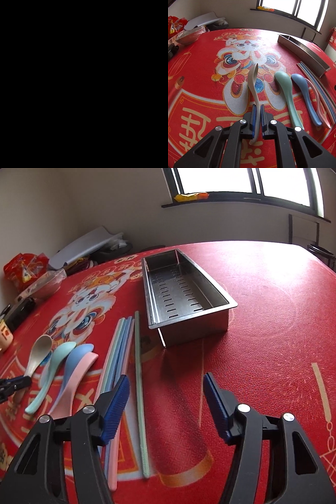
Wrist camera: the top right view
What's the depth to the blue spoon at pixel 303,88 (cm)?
I'd estimate 15.2 cm.
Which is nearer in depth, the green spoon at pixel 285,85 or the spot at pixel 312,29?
It looks like the green spoon at pixel 285,85 is nearer.
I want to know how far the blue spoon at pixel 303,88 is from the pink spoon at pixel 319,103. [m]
approx 0.053 m
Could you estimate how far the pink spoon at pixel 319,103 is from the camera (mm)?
Looks like 125 mm.
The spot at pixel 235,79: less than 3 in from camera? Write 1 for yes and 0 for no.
0
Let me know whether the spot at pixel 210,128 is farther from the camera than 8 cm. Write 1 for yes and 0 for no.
1
